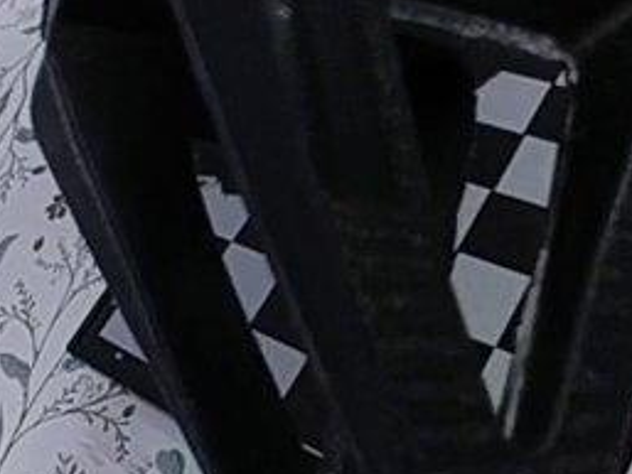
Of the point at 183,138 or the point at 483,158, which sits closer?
the point at 183,138

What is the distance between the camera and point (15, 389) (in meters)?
0.381

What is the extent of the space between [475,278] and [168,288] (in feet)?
0.760

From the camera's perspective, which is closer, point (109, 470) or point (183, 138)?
point (183, 138)

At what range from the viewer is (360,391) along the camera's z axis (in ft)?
0.219

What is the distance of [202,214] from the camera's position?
104mm

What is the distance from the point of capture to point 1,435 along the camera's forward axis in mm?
369

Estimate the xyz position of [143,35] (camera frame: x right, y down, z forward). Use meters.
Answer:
(-0.023, -0.027, 0.108)

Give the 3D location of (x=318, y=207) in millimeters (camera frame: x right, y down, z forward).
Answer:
(0, -2, 65)

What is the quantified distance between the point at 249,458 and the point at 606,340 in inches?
1.69

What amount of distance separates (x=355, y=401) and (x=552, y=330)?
0.023 meters

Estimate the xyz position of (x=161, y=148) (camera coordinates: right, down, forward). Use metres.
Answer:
(-0.020, -0.011, 0.105)

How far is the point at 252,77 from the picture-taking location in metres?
0.065

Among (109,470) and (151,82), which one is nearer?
(151,82)

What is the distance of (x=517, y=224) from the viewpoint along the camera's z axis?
0.324 meters

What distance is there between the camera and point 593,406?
0.075 metres

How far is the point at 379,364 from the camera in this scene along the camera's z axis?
0.066 metres

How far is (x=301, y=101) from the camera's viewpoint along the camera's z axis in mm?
64

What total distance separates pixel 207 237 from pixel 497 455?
48 millimetres
